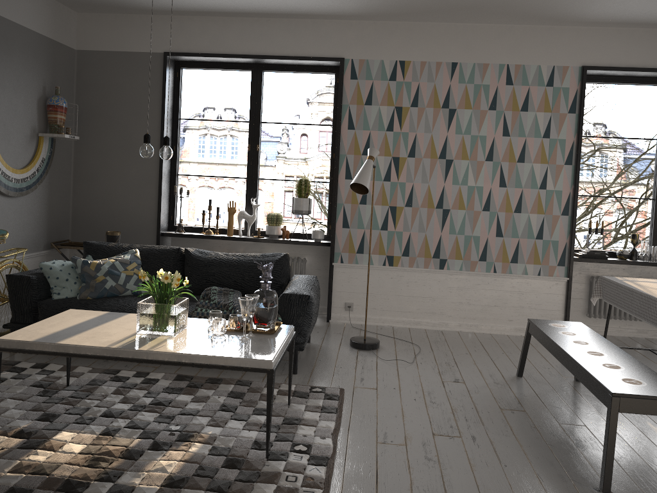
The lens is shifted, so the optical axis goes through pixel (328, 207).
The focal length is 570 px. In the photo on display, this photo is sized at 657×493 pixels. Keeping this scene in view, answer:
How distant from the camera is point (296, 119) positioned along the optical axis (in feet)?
120

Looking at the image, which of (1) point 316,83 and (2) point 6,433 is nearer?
(2) point 6,433

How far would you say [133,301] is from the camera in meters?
4.33

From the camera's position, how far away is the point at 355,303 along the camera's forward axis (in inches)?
224

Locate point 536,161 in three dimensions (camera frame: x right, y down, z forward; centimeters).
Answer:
(201, -45, 549)

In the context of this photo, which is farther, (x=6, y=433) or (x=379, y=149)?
(x=379, y=149)

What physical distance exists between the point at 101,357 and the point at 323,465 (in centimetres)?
122

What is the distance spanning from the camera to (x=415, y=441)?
10.2 ft

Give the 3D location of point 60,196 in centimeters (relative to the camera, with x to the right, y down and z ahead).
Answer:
(-269, -11, 571)

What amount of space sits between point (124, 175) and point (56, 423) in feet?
10.6

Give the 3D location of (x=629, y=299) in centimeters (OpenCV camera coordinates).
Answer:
(204, 62, 385)

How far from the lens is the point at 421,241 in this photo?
561 cm

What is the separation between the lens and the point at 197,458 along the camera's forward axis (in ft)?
9.00

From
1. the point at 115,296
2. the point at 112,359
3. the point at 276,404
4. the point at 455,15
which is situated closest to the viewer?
the point at 112,359

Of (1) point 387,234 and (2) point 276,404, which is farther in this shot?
(1) point 387,234

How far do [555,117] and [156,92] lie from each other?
13.0 ft

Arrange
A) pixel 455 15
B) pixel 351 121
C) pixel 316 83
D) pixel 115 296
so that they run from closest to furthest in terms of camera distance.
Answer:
pixel 115 296 < pixel 455 15 < pixel 351 121 < pixel 316 83

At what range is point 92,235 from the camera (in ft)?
19.4

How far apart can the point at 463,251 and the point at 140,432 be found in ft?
11.7

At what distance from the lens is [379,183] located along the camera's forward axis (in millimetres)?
5624

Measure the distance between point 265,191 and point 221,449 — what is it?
34.5 meters

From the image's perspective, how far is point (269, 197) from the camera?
37042mm

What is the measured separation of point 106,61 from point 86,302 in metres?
2.73
